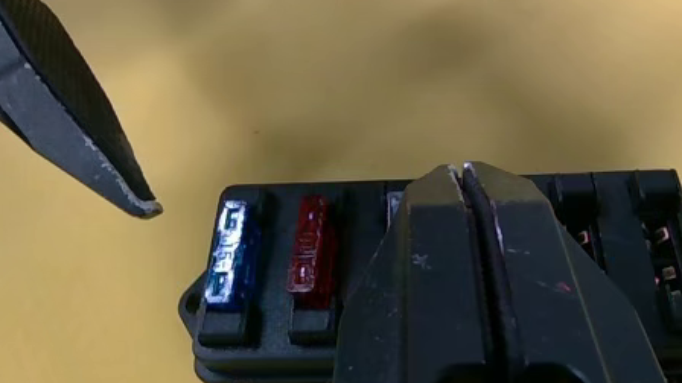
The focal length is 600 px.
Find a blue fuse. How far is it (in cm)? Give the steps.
Position in the image: (233, 265)
Opposite edges: (227, 311), (240, 200)
Size in pixels = √((240 − 227)² + (311 − 200)²) = 112 px
True size ≈ 2.2 cm
Depth = focal length × true size ÷ size in pixels = 600 × 2.2 ÷ 112 = 11.8 cm
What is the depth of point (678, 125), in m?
0.150
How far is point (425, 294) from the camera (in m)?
0.063
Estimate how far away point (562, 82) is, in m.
0.161
